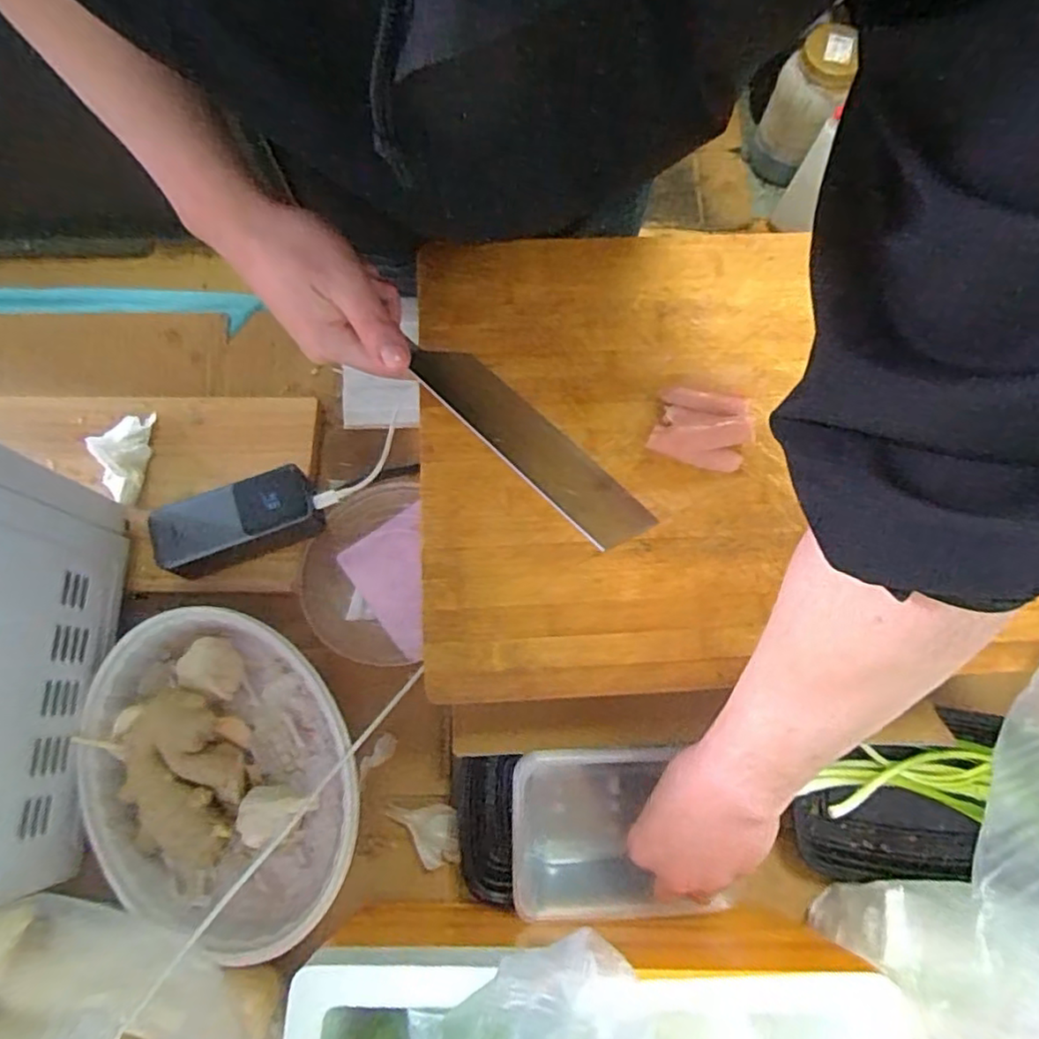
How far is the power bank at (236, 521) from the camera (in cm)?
54.9
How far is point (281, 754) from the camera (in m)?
0.47
